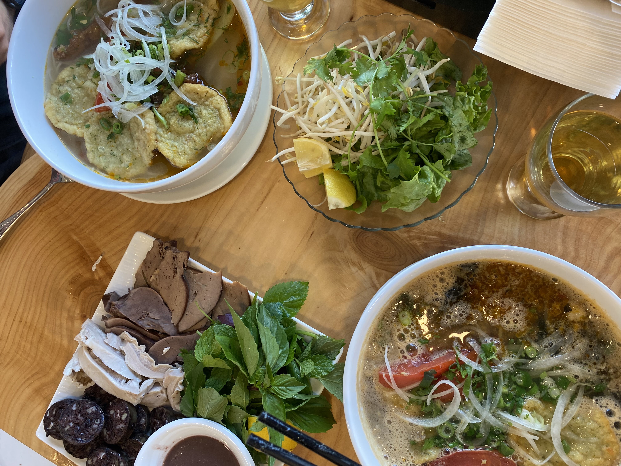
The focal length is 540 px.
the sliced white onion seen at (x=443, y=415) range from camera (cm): 44.4
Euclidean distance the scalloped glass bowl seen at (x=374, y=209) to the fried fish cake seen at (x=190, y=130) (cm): 16.6
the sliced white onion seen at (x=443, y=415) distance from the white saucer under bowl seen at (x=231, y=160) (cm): 27.8
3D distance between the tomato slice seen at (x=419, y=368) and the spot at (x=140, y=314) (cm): 24.6
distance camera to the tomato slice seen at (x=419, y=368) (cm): 44.6
